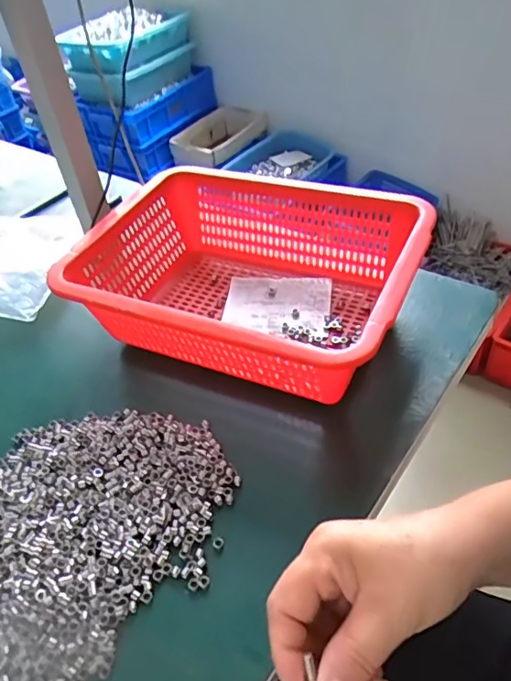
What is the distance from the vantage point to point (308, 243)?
0.584 meters

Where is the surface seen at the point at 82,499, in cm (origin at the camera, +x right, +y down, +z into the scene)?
(-13.4, 12.3, 41.9)

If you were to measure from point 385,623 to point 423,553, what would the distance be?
0.038m

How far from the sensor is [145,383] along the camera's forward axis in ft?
1.698

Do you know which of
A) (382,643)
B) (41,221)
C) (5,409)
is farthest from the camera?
(41,221)

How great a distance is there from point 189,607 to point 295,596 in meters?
0.117

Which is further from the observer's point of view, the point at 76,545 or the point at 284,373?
the point at 284,373

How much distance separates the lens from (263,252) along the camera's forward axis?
615 mm

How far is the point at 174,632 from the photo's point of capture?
35.0 cm

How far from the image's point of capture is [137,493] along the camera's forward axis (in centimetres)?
41.6

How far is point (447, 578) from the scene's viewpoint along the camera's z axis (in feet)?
0.882

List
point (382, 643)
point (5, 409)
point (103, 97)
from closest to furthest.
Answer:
point (382, 643) → point (5, 409) → point (103, 97)

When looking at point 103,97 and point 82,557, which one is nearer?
point 82,557

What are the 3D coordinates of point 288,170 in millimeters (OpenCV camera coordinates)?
(114, -593, 1886)

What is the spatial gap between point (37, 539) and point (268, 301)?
30.9 cm

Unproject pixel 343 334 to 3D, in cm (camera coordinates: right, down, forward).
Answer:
(8.5, -0.6, 51.7)

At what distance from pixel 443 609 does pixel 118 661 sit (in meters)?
0.206

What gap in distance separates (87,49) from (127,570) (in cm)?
181.7

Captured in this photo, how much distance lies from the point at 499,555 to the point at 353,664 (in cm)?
9.4

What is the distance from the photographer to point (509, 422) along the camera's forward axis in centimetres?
133.0

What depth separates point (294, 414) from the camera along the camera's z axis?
45.8 centimetres

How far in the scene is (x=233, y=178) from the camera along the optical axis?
590 mm

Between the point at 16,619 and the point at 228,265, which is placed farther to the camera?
the point at 228,265
